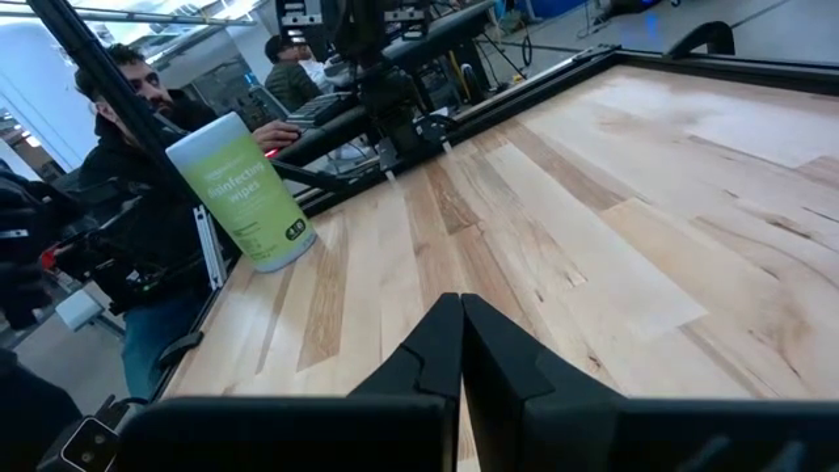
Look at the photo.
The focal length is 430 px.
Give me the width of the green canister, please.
approximately 10.3 centimeters
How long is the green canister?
approximately 20.9 centimeters
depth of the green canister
approximately 54.8 centimeters
